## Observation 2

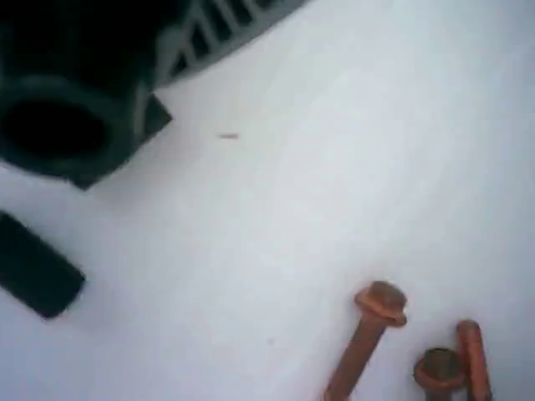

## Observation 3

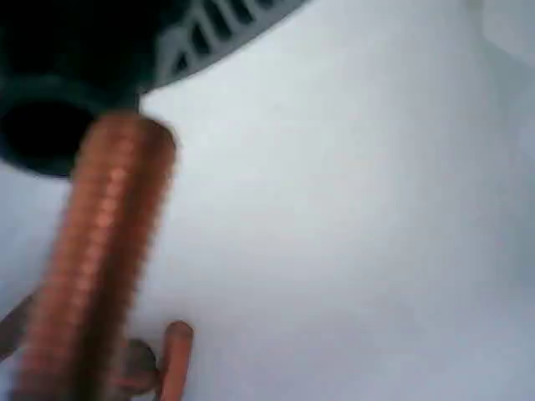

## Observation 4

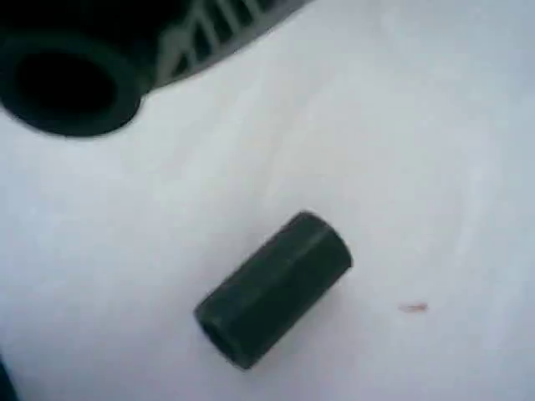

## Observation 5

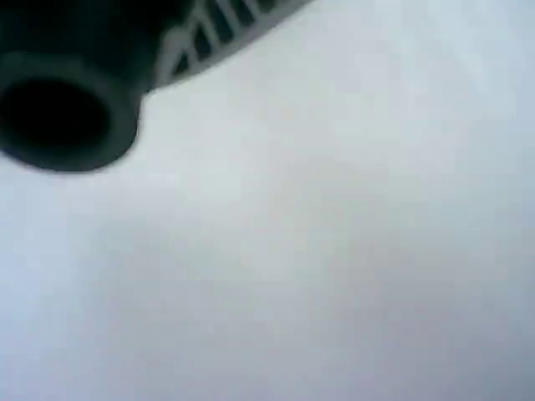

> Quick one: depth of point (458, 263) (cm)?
20.3 centimeters
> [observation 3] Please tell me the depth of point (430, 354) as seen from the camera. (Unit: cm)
19.8 centimeters
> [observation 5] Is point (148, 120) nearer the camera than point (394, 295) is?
yep
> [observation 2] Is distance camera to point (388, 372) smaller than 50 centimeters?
yep
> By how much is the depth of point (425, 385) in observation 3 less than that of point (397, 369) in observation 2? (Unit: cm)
3.3 centimeters
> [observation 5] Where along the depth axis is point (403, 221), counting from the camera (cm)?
19.2 centimeters
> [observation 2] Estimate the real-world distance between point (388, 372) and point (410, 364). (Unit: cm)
1.4 centimeters
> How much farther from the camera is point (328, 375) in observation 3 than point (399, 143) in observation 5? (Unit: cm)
2.7 centimeters
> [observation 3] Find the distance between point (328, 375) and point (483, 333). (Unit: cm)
8.4 centimeters
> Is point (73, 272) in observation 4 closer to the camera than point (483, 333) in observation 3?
nope
